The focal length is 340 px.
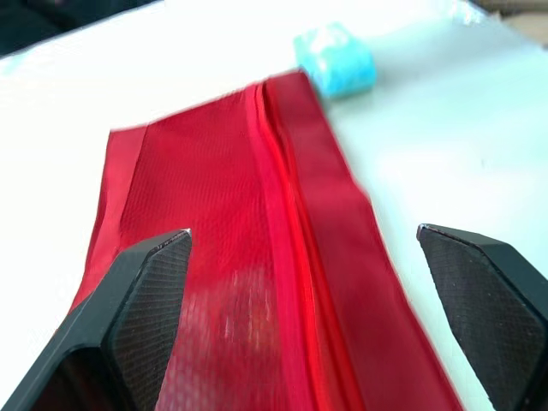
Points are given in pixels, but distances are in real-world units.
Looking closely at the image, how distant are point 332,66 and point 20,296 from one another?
0.255 metres

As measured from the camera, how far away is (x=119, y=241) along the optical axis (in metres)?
0.201

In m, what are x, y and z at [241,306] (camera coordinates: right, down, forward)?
(-0.015, 0.046, 0.153)

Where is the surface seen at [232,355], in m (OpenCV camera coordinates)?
(-0.018, 0.063, 0.142)

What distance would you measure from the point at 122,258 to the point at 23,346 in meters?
0.154

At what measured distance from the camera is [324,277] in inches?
5.94

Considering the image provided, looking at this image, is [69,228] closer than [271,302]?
No

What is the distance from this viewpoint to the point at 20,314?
7.46 inches

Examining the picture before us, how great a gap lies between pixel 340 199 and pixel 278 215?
34 mm

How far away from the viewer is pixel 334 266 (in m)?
0.155

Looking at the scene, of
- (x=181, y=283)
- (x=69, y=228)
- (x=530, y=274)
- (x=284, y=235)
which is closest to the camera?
(x=530, y=274)

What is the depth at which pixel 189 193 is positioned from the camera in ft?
0.703

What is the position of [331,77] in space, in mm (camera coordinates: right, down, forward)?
(41, -93, 243)

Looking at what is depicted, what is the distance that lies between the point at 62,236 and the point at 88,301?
193mm

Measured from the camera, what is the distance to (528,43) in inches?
9.59

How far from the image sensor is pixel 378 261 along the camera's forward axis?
156 mm

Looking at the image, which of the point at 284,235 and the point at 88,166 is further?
the point at 88,166

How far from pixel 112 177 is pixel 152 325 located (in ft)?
0.678

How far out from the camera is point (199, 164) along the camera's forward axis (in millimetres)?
231

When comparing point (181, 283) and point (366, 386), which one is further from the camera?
point (366, 386)

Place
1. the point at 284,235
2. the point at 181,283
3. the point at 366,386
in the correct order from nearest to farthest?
the point at 181,283 < the point at 366,386 < the point at 284,235

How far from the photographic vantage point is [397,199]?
181 mm

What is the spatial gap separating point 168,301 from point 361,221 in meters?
0.112
